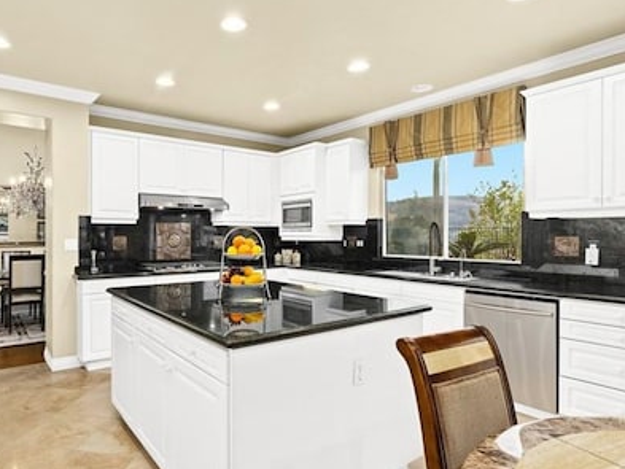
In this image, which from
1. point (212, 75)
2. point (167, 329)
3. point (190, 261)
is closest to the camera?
point (167, 329)

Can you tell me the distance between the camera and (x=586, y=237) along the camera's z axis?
3.55 m

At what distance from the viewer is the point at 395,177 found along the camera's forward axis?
494cm

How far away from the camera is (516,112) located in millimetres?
3853

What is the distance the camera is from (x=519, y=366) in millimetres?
3235

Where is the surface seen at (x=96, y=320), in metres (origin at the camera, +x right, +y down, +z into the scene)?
(-2.01, 0.79, 3.70)

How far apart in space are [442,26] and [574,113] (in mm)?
1123

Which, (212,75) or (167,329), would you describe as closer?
(167,329)

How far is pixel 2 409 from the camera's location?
2764mm

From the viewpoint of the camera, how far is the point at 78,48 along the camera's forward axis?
9.45 feet

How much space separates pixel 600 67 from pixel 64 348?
489cm

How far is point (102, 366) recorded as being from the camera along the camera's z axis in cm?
376

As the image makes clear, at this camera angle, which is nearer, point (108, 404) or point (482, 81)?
point (108, 404)

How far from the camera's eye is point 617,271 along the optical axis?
3.41 meters

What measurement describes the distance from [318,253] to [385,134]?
1818 mm

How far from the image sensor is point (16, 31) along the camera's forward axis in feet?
8.40

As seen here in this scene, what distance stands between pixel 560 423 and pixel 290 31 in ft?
8.53

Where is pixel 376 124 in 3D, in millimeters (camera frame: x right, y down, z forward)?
(666, -1241, 5011)

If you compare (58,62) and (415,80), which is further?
(415,80)

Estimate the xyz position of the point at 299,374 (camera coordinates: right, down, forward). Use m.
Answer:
(-0.07, 0.57, 1.77)

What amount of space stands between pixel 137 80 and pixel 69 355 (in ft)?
8.54

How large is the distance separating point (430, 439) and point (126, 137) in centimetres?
406

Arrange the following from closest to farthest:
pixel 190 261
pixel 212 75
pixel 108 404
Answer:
1. pixel 108 404
2. pixel 212 75
3. pixel 190 261
